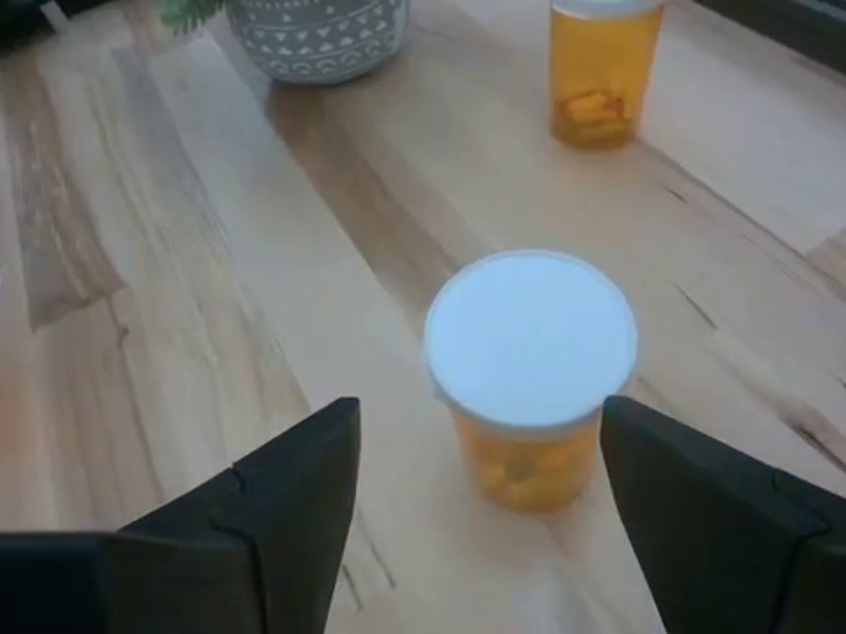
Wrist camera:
[request] Suppose the robot wants the orange pill bottle at column 605, row 29 dead centre in its view. Should it rotate the camera left or right?
[reply] right
[request] To push the orange pill bottle at column 605, row 29 out of the shot without it ever being centred, should the camera turn left or right?
[reply] left
[request] For an observer way out past the orange pill bottle at column 605, row 29 and the white cap at column 529, row 340, facing the camera, which would be the foreground object, the orange pill bottle at column 605, row 29 or the white cap at column 529, row 340?
[reply] the orange pill bottle
[request] Someone says the white cap at column 529, row 340 is farther from the camera than the orange pill bottle at column 605, row 29. Are they right?
[reply] no
